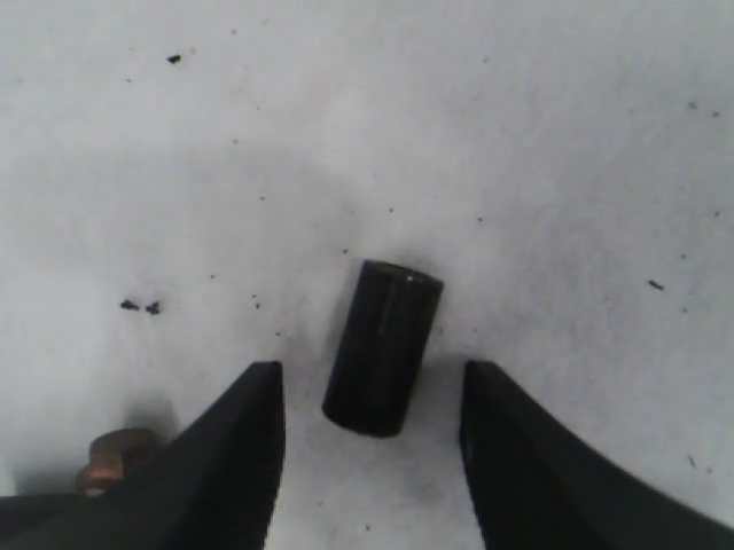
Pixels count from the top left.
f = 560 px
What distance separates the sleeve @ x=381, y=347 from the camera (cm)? 11.2 centimeters.
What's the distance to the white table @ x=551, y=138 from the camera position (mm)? 119 millimeters.
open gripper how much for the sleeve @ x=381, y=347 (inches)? 0.7 inches.
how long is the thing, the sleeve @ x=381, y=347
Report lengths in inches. 1.4 inches.
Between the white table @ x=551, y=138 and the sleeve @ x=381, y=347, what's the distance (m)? 0.056 meters.
